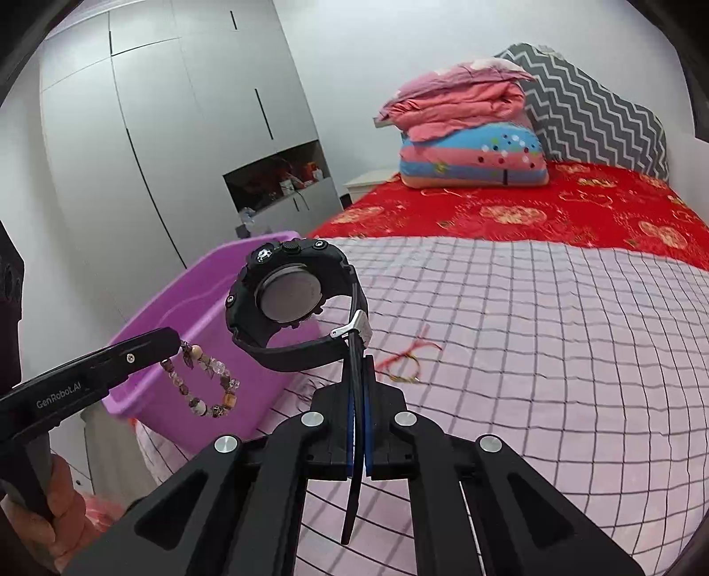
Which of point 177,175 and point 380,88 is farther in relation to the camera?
point 380,88

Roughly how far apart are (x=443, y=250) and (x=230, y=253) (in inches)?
18.60

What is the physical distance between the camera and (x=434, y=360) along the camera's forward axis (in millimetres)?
374

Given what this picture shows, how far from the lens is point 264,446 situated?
0.216 feet

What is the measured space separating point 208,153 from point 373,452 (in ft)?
6.251

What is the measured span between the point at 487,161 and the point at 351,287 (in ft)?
3.336

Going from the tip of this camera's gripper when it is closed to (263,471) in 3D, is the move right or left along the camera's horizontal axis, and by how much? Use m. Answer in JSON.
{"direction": "left", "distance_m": 0.024}

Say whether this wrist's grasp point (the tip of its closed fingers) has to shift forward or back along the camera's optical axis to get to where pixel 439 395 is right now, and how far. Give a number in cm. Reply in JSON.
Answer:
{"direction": "forward", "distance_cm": 19.7}

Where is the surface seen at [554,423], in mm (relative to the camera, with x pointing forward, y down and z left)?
(236, 144, -234)

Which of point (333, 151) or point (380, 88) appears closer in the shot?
point (380, 88)

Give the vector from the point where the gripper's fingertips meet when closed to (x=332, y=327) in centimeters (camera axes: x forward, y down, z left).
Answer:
(36.0, 0.8, 4.4)

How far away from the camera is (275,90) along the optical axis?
162.3 centimetres

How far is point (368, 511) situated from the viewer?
0.749 ft

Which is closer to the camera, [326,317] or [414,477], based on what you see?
[414,477]

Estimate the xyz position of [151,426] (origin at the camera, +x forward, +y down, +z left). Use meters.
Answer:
(0.208, 0.134, 0.221)

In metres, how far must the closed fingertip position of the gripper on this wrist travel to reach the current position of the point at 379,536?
0.216

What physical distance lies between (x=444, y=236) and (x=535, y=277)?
0.294 meters

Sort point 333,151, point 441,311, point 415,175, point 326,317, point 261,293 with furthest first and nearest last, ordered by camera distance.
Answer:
point 333,151
point 415,175
point 326,317
point 441,311
point 261,293

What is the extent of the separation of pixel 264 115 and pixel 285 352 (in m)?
2.192

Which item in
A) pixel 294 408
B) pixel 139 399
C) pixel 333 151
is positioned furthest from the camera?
pixel 333 151

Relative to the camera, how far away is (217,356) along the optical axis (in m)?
0.279

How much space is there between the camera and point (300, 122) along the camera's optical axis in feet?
6.250

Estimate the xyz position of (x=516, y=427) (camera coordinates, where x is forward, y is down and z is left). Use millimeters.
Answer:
(255, 147, -187)

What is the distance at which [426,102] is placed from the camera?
2.805 feet

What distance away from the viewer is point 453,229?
710 mm

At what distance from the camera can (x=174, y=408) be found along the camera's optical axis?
8.98 inches

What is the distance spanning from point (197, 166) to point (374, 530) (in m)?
1.868
